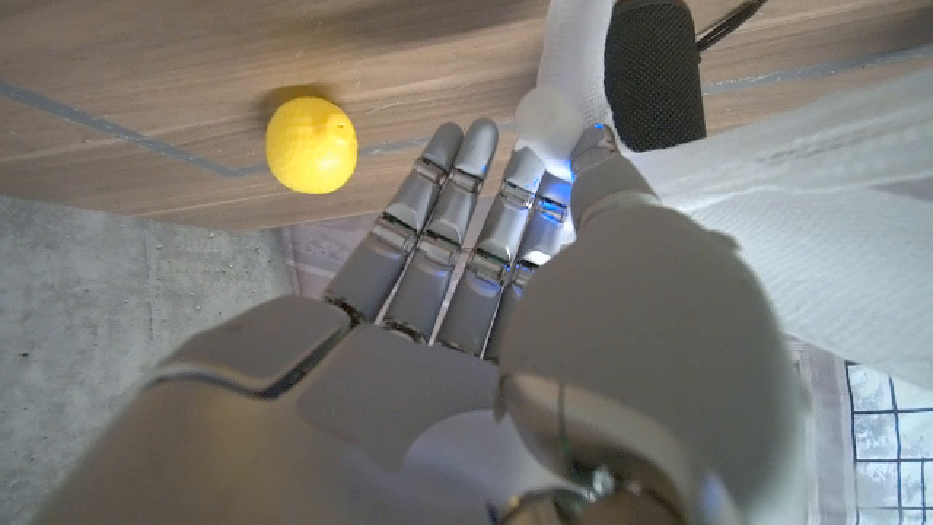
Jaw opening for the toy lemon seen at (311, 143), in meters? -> about 0.060 meters
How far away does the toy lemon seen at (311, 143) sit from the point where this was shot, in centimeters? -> about 20.7 centimeters
